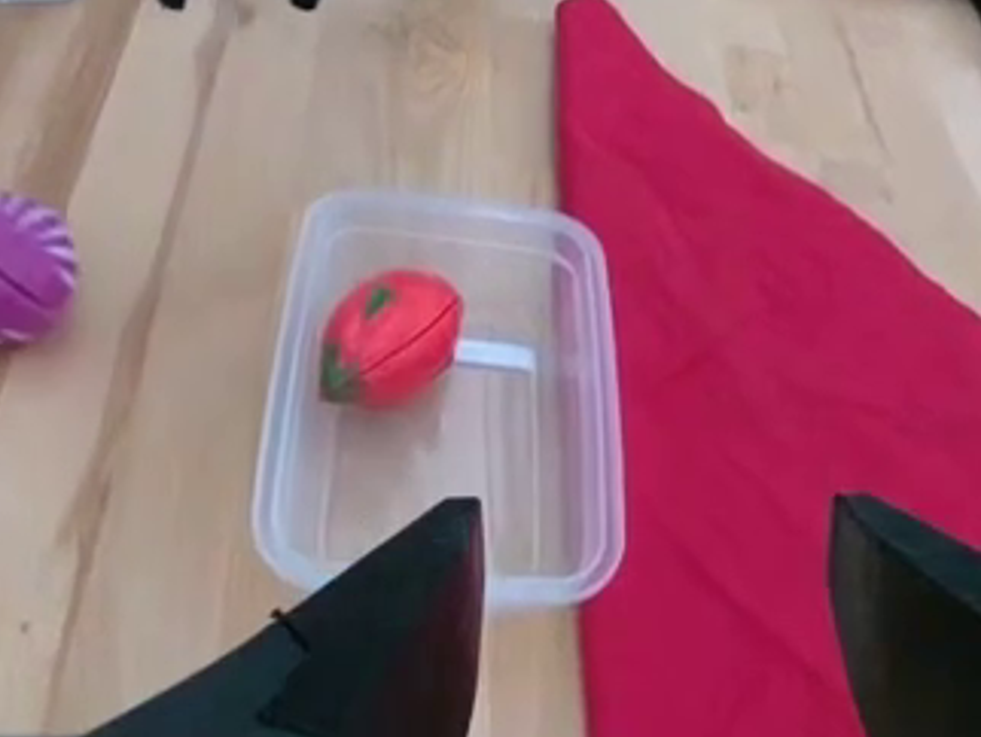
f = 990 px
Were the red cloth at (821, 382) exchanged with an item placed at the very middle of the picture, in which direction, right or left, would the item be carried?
right

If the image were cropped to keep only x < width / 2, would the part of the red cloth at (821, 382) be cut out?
yes

